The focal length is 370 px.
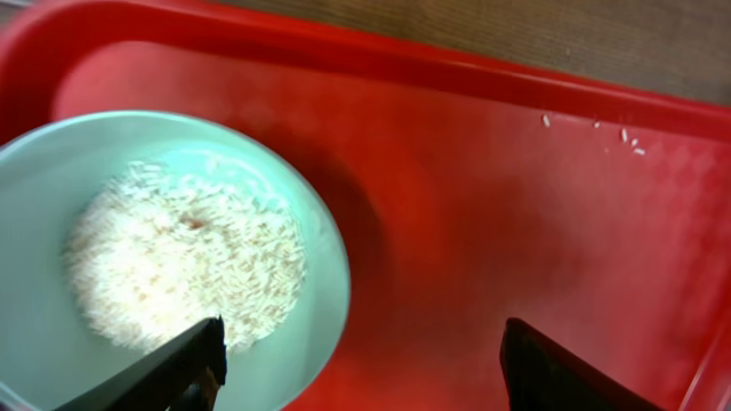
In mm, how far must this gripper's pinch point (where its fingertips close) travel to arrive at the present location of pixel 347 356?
110

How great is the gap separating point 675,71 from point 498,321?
0.158 m

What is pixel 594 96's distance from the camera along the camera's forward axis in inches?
6.52

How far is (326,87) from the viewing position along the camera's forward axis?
0.152 metres

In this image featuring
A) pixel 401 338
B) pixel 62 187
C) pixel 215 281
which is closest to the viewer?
pixel 62 187

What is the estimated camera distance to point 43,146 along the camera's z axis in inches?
4.02

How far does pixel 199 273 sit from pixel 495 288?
147 millimetres

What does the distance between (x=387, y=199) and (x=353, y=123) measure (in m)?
0.038

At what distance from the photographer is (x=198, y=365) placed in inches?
3.18

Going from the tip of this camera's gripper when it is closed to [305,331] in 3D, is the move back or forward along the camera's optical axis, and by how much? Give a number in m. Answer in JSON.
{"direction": "forward", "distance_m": 0.057}

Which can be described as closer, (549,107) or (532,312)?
(549,107)

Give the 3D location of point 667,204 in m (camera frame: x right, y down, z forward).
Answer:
(0.170, -0.001, 0.206)

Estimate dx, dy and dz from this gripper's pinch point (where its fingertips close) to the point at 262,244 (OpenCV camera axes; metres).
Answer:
(-0.043, -0.018, 0.060)

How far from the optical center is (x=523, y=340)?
8.3cm

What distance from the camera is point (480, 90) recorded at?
160 millimetres

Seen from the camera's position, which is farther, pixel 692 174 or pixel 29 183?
pixel 692 174

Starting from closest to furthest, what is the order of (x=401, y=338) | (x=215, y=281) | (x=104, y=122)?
1. (x=104, y=122)
2. (x=215, y=281)
3. (x=401, y=338)

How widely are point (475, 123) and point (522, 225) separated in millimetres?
61

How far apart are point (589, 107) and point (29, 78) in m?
0.225

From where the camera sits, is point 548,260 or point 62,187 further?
point 548,260

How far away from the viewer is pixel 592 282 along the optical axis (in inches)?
8.36

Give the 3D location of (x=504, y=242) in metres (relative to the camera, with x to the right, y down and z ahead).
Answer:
(0.072, 0.019, 0.192)

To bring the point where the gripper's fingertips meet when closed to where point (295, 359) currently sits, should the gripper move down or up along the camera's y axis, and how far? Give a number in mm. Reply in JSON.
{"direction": "down", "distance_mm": 28}

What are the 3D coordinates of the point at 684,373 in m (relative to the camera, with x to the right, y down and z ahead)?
(0.220, 0.115, 0.253)

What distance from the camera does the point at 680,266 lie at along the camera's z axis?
0.222m

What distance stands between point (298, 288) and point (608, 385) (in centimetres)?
12.3

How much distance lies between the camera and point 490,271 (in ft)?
0.643
